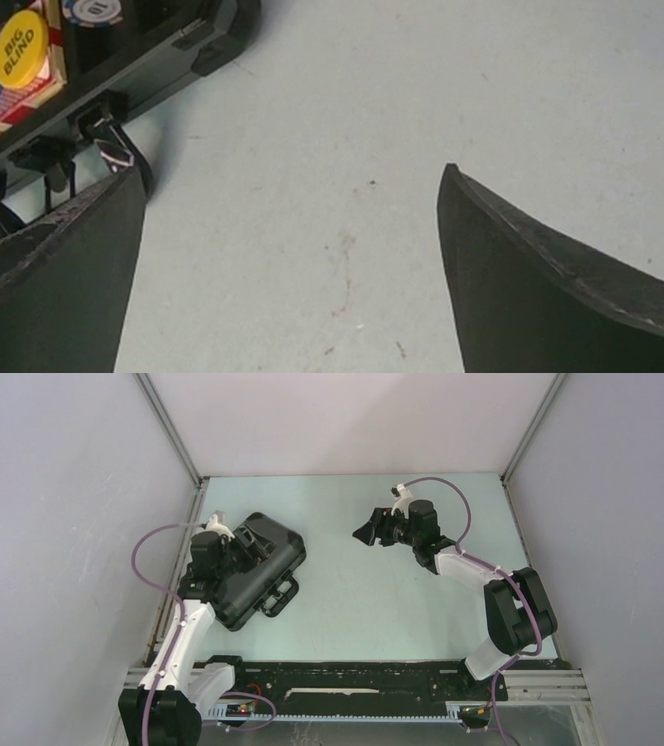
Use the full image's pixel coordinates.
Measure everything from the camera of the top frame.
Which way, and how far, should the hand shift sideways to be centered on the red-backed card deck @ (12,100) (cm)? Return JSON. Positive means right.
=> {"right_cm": -17.4}
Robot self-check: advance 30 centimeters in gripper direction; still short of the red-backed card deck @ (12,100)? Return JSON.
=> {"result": false}
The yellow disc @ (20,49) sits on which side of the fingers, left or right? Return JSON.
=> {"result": "left"}
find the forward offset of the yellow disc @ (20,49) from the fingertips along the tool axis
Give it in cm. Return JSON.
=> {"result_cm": 20.3}
